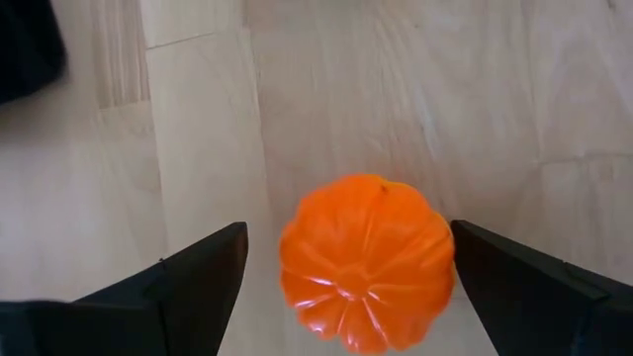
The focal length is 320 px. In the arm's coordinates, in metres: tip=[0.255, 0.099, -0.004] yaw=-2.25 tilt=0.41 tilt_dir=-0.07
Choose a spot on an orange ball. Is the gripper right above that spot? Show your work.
Orange ball: pixel (366, 259)
Spot straight below the gripper: (348, 233)
Offset right in the picture ≈ 0.008 m
Offset up in the picture ≈ -0.001 m
Picture right, in the arm's axes = (cos(yaw), sin(yaw)) = (cos(-2.25), sin(-2.25)) = (-0.628, -0.778)
Picture up, in the arm's axes = (-sin(yaw), cos(yaw)) = (0.778, -0.628)
Move = offset right × picture right + offset up × picture up = 0.008 × (-0.628, -0.778) + (-0.001) × (0.778, -0.628) = (-0.006, -0.006) m
Target = tip + move = (0.255, 0.099) + (-0.006, -0.006) = (0.249, 0.093) m
Length of the move = √((-0.006)² + (-0.006)²) = 0.008 m
Lined up (within 0.02 m)? 0.008 < 0.02, so yes
